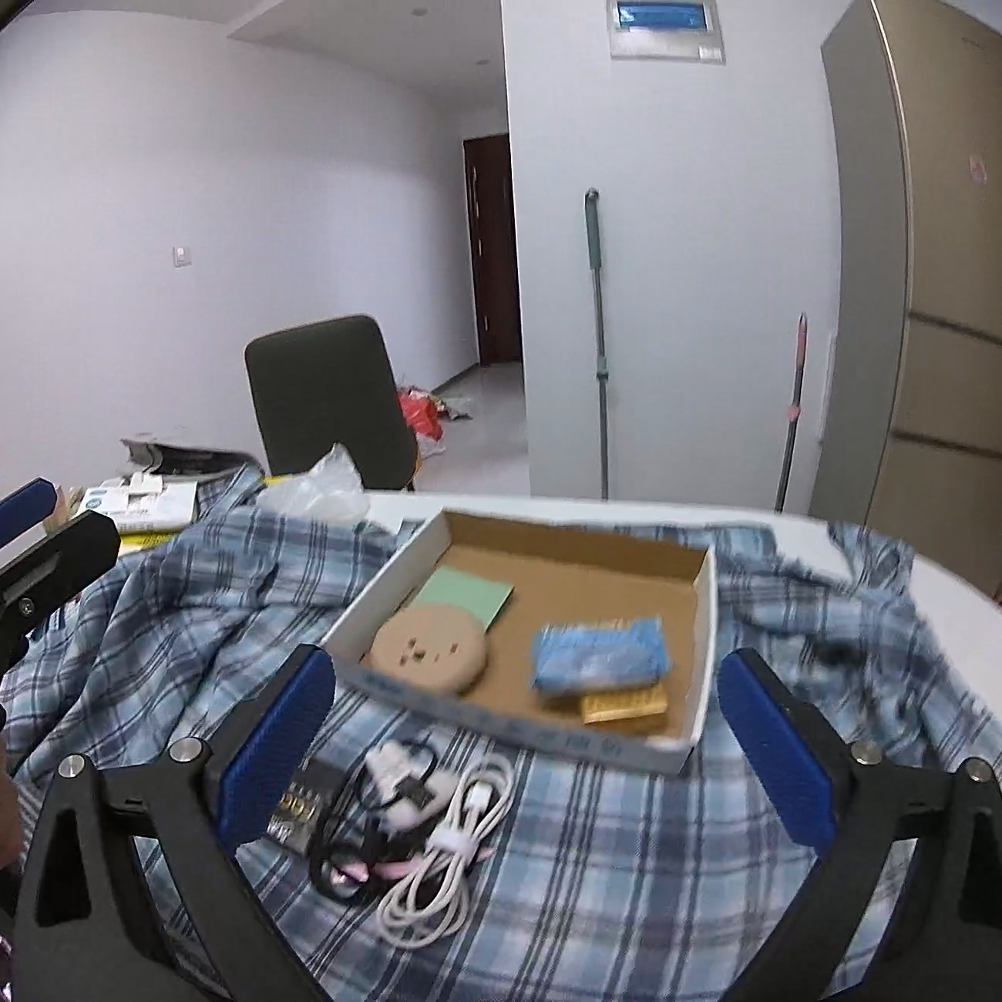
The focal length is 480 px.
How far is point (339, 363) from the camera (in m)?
1.017
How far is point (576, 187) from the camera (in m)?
1.100
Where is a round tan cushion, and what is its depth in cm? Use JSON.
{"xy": [432, 645], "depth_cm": 31.3}
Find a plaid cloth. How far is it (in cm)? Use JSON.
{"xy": [620, 885], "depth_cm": 18.1}
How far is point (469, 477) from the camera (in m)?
2.313
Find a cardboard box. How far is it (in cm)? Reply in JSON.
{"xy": [569, 576], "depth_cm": 39.7}
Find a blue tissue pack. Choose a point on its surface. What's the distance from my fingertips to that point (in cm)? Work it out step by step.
Where the fingertips would meet: pixel (525, 645), depth ~ 12.9 cm
Blue tissue pack: pixel (577, 659), depth ~ 26.5 cm
Forward = object depth - fingertip depth = 26.5 - 12.9 = 13.6 cm
Right of the fingertips ~ 3.2 cm
Down from the fingertips ~ 4.7 cm
Distance = sqrt(forward**2 + right**2 + down**2) = sqrt(13.6**2 + 3.2**2 + 4.7**2) = 14.7 cm
